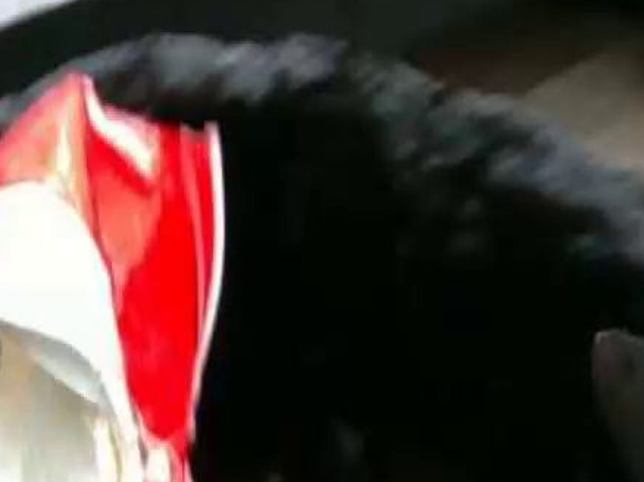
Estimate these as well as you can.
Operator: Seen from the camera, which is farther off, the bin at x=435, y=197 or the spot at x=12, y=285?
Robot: The bin at x=435, y=197
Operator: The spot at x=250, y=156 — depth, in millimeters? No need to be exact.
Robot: 219 millimeters
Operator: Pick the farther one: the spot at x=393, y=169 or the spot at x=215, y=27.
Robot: The spot at x=215, y=27
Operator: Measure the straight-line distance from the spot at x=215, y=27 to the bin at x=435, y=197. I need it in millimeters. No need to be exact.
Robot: 457 millimeters
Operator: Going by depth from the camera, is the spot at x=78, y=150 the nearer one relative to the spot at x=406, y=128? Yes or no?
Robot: Yes
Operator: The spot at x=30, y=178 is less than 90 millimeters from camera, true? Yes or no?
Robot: No
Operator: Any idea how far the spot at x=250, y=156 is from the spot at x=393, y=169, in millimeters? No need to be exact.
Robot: 42 millimeters
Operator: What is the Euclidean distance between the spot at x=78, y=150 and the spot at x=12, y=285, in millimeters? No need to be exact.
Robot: 29 millimeters
